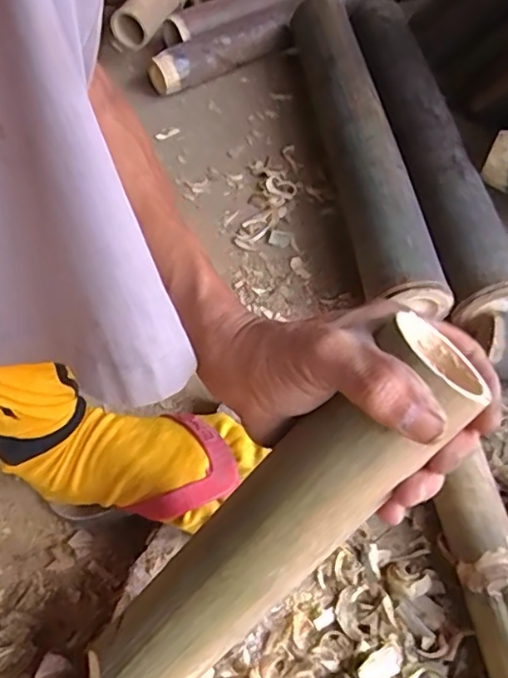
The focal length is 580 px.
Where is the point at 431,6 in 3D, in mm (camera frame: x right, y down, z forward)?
(292, -547, 948)

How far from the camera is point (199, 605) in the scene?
27.4 cm

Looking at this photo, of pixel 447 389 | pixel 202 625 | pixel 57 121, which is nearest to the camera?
pixel 57 121

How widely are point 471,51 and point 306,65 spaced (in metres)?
0.304

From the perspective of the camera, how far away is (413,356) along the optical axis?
0.220 metres

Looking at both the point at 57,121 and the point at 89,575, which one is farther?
the point at 89,575

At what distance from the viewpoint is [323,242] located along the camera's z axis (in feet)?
2.143

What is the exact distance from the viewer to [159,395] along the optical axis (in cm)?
25.6

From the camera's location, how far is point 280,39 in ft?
2.657

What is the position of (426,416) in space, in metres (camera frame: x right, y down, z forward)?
(0.063, 0.028, 0.210)

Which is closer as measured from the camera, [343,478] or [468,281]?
[343,478]

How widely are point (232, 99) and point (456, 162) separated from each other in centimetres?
33.4

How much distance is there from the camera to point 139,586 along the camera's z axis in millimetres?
393

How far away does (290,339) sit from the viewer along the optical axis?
0.245 metres

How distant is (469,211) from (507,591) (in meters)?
0.351

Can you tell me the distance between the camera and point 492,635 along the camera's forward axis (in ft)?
1.274

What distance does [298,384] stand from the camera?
0.240 meters

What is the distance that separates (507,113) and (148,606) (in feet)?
2.747

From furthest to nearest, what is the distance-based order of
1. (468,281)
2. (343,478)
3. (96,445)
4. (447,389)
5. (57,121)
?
(468,281) > (96,445) > (343,478) > (447,389) > (57,121)

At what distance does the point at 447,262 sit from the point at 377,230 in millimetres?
74

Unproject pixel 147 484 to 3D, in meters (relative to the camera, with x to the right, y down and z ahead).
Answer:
(-0.069, 0.094, 0.380)

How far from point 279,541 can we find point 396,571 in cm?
22.7
